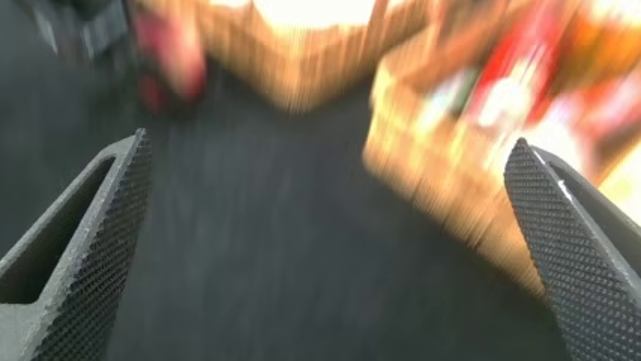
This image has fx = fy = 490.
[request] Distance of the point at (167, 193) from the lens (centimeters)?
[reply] 39.1 centimeters
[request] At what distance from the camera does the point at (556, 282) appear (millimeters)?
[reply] 106 millimeters
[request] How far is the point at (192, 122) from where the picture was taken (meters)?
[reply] 0.445 meters
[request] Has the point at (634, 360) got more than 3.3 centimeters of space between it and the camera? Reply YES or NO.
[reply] YES
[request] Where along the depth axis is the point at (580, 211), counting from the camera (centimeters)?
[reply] 10.0 centimeters
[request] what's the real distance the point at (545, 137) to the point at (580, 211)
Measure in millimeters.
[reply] 279 millimeters
